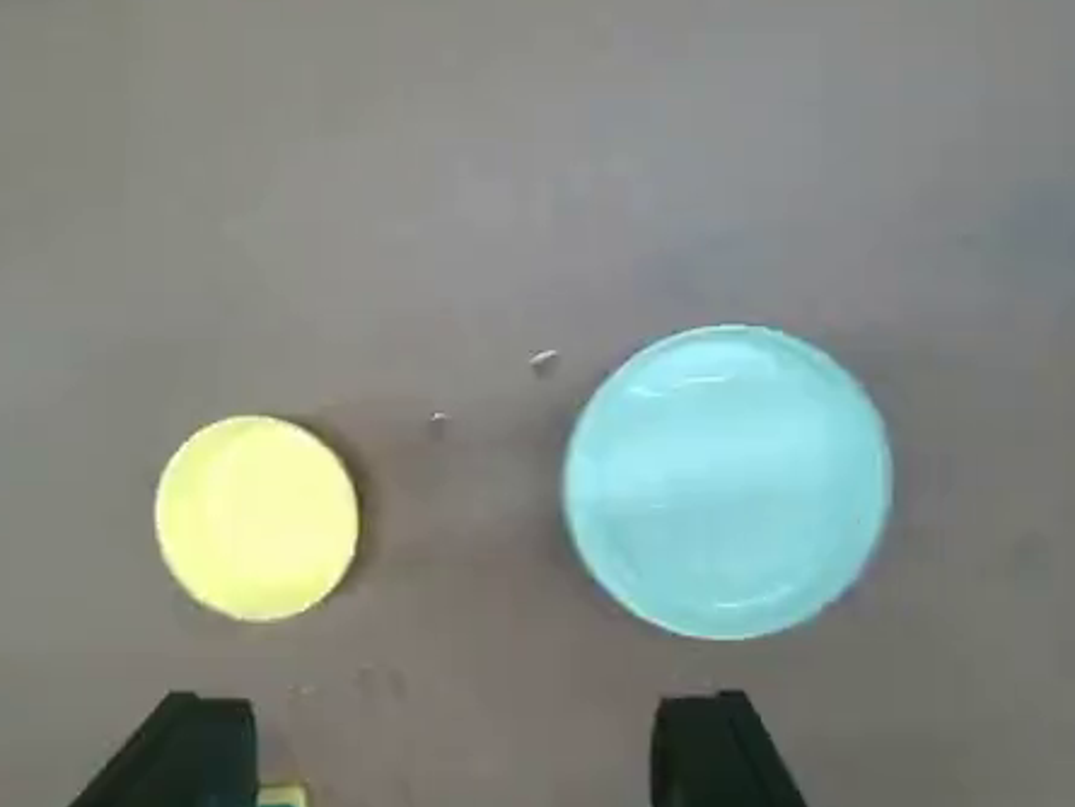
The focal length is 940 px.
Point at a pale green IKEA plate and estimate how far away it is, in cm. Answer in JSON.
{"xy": [730, 467], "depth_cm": 54.9}
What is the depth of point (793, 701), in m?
0.567
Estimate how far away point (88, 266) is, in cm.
56.6
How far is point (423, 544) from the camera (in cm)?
57.3
